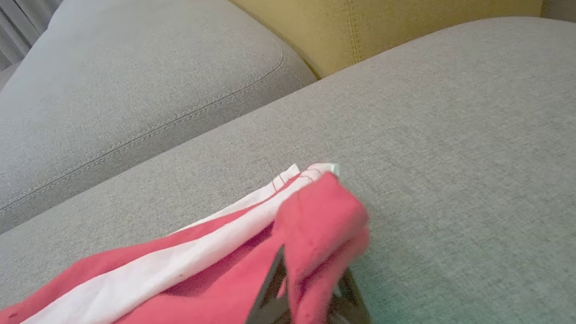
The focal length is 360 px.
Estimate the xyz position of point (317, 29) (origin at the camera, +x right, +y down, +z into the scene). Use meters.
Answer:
(0.038, -0.163, 0.486)

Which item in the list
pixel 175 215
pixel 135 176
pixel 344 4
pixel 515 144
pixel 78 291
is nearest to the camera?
pixel 78 291

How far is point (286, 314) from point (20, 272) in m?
0.232

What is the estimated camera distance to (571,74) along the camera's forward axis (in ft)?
0.738

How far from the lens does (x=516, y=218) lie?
0.493 feet

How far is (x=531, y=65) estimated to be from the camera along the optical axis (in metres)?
0.247

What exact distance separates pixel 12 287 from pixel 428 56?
0.342 meters

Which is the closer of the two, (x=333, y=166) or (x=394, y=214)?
(x=394, y=214)

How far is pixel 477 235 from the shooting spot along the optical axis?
5.87 inches

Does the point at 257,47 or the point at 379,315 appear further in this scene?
the point at 257,47

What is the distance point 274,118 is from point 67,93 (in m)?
0.403

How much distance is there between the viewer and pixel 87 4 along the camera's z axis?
123.3 cm

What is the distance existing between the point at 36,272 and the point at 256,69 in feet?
1.133

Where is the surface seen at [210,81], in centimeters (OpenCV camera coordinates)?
(-9.7, -9.8, 48.2)

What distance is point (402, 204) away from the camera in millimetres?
175

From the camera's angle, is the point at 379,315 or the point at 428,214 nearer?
the point at 379,315

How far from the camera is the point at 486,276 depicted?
5.24 inches

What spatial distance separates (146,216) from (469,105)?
0.214 meters

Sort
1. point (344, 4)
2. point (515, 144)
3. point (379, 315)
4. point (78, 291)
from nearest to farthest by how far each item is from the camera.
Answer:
1. point (379, 315)
2. point (78, 291)
3. point (515, 144)
4. point (344, 4)

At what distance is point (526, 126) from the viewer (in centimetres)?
19.6

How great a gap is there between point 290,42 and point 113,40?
0.340 metres

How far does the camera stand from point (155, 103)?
0.475 meters

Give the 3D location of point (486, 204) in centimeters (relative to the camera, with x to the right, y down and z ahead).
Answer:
(9.1, 1.9, 16.1)
